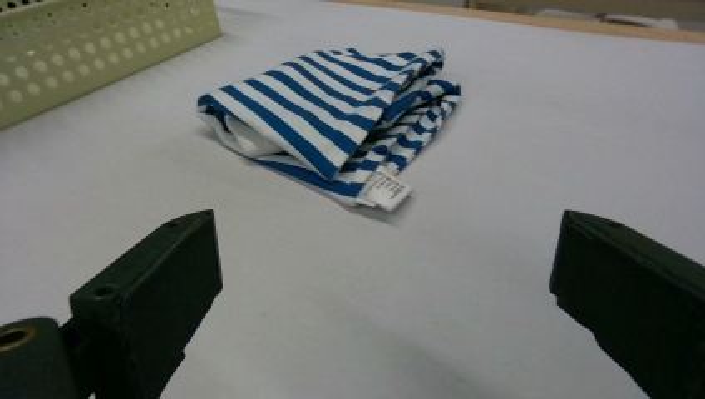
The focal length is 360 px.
Looking at the picture, what's the actual width of the small white care label?
A: 0.011m B: 0.021m C: 0.039m D: 0.074m
=> B
closer to camera: the pale yellow perforated basket or the small white care label?
A: the small white care label B: the pale yellow perforated basket
=> A
Based on this photo, what's the distance between the pale yellow perforated basket located at [77, 45] and the striped cloth located at [338, 115]?
A: 0.078m B: 0.041m C: 0.281m D: 0.148m
=> C
distance camera the striped cloth
A: 0.343m B: 0.233m C: 0.742m D: 0.505m
=> B
